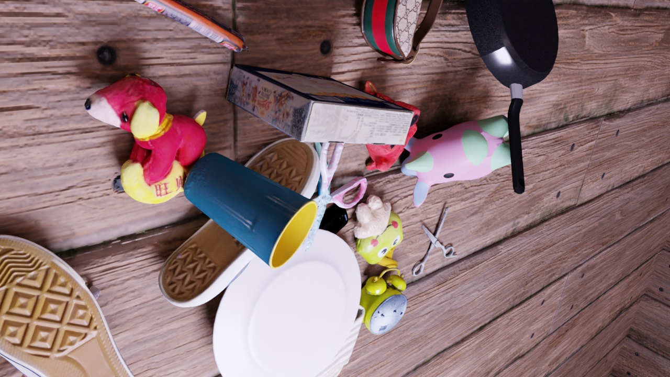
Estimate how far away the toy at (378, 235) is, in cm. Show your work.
Opposite edges: (374, 195), (374, 264)
Actual size parallel to the image plane ≈ 10.7 cm
Size in the image = 264 - 195 = 69 px
Focal length ≈ 480 px
Depth = focal length * actual size / size in the image = 480 * 10.7 / 69 = 74.4 cm
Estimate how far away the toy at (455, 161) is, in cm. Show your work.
Opposite edges: (401, 170), (508, 128)
Actual size parallel to the image plane ≈ 18.1 cm
Size in the image = sqrt((508 - 401)^2 + (170 - 128)^2) = 115 px
Depth = focal length * actual size / size in the image = 480 * 18.1 / 115 = 75.5 cm
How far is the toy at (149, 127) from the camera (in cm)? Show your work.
Opposite edges: (145, 77), (145, 203)
Actual size parallel to the image plane ≈ 12.1 cm
Size in the image = 203 - 77 = 126 px
Depth = focal length * actual size / size in the image = 480 * 12.1 / 126 = 46.1 cm
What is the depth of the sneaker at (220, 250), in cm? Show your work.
Opposite edges: (310, 146), (166, 300)
Actual size parallel to the image plane ≈ 24.6 cm
Size in the image = sqrt((310 - 166)^2 + (300 - 146)^2) = 211 px
Depth = focal length * actual size / size in the image = 480 * 24.6 / 211 = 56.0 cm
